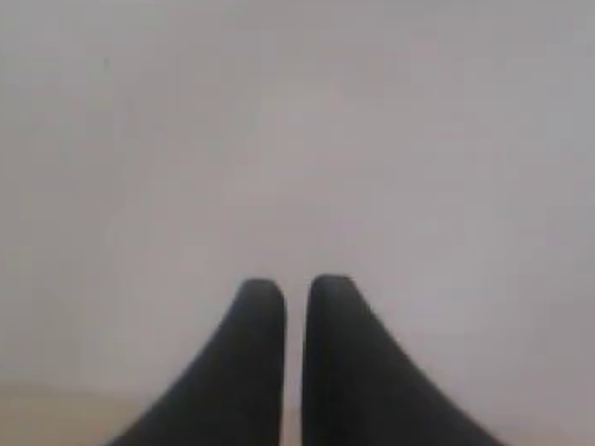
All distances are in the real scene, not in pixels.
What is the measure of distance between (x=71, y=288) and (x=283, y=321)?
0.596 meters

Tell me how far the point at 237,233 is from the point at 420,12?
22.0cm

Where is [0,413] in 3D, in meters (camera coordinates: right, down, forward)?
(-0.265, 0.168, 0.765)

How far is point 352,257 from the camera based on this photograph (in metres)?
0.629

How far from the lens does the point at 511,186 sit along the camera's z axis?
0.592 m

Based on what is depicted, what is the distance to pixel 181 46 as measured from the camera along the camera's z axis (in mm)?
539

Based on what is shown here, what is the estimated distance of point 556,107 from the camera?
562mm

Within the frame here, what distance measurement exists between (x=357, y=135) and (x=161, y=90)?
138 millimetres

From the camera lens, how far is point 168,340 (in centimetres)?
71.4

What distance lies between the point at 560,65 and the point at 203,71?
23.7 cm

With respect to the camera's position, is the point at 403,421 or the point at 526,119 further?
the point at 526,119

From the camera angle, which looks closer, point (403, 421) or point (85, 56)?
point (403, 421)

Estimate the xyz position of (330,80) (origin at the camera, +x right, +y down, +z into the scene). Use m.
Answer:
(0.022, -0.096, 0.551)

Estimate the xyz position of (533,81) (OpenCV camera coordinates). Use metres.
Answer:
(0.158, -0.094, 0.552)

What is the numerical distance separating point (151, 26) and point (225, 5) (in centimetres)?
5.1

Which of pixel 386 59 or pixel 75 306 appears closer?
pixel 386 59

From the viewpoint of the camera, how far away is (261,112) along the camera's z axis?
1.864 feet

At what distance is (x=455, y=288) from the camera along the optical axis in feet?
2.102

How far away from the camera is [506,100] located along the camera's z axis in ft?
1.831

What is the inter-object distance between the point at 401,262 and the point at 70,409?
369 millimetres

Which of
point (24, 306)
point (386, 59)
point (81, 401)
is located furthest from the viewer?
point (81, 401)

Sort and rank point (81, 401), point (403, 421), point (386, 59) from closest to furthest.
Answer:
point (403, 421)
point (386, 59)
point (81, 401)

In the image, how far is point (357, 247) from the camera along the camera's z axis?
0.623 meters
